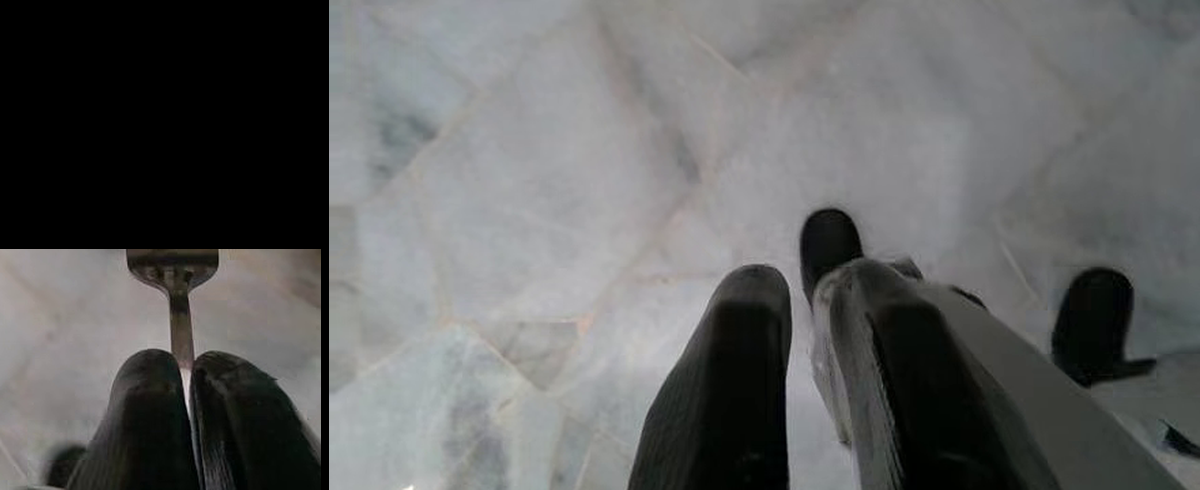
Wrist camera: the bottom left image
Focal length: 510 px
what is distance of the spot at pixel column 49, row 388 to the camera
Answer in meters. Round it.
0.64
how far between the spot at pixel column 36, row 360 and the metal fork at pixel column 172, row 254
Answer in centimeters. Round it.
55
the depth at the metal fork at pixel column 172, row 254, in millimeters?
120
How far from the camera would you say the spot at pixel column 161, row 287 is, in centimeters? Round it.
12
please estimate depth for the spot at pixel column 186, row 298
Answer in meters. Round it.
0.12
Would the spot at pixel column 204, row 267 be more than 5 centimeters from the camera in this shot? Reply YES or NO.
YES.
